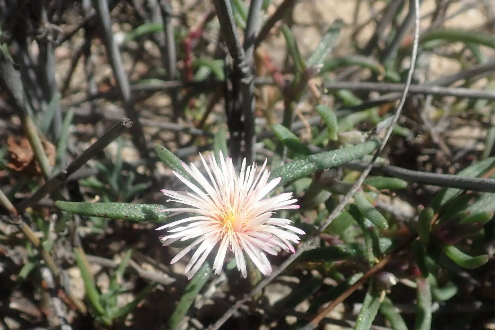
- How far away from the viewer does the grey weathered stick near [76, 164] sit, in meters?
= 0.108
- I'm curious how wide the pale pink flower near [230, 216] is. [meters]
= 0.022
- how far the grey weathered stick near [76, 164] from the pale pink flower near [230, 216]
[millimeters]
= 28
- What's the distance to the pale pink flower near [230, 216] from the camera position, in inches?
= 4.0
